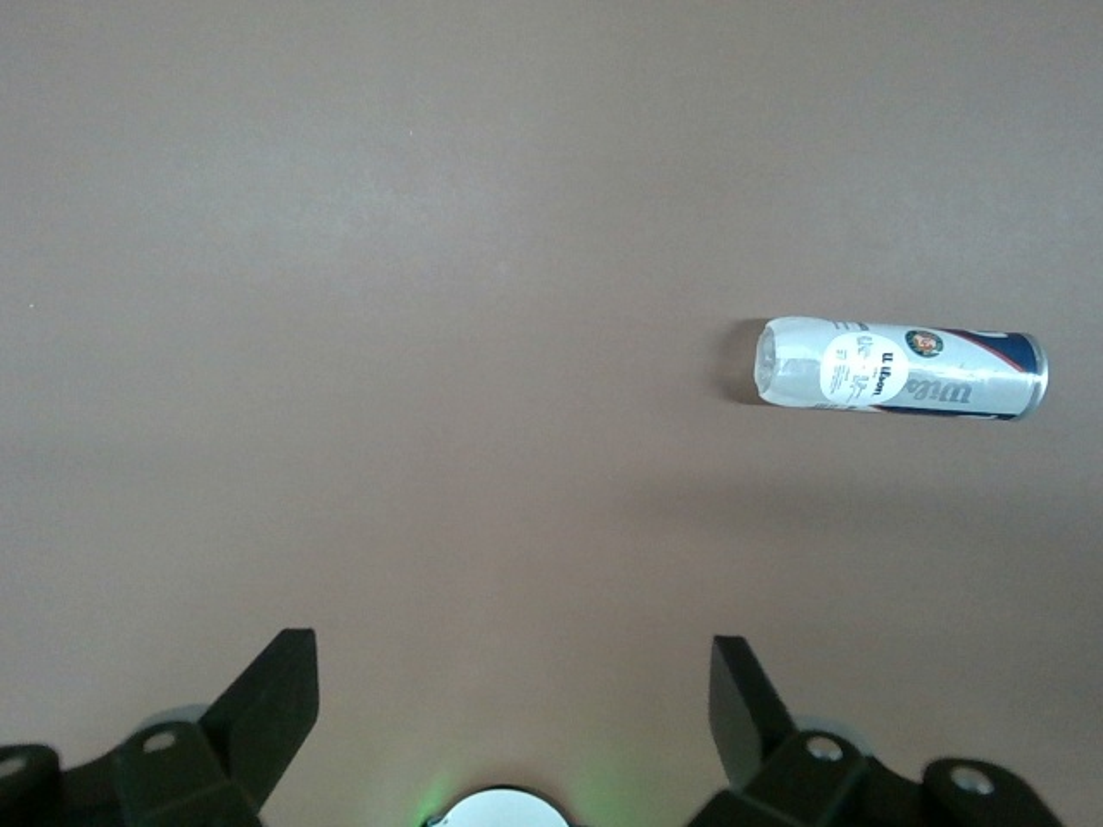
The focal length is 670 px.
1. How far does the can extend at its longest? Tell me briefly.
The longest side of the can is approximately 22.4 cm.
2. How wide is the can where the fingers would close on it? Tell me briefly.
To grasp the can, the gripper must open about 6.9 cm.
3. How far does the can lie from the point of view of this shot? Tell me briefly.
Measured from the camera, the can is 52.6 cm away.
